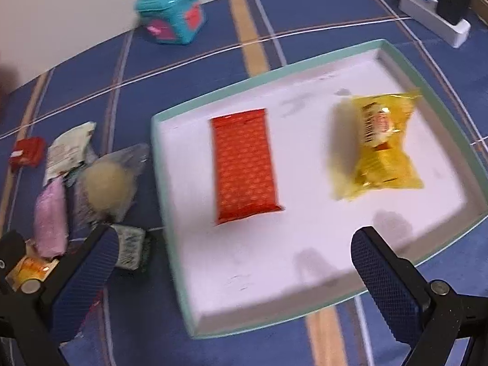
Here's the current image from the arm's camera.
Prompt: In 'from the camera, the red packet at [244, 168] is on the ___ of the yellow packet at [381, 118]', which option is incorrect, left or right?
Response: Right.

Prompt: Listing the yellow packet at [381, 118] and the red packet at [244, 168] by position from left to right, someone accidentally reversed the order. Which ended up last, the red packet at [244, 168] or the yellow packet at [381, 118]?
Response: The red packet.

